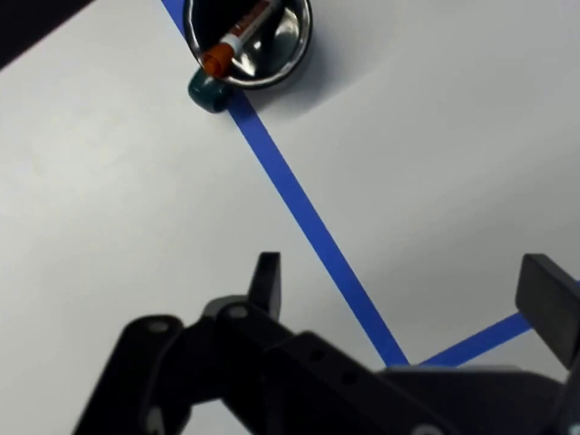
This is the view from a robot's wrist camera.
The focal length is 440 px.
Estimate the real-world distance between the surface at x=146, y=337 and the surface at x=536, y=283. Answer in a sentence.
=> That's roughly 4.8 inches.
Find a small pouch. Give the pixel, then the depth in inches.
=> I can't tell, because I don't see any small pouch.
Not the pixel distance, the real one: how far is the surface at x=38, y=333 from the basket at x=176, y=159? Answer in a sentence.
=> I can't spot any basket.
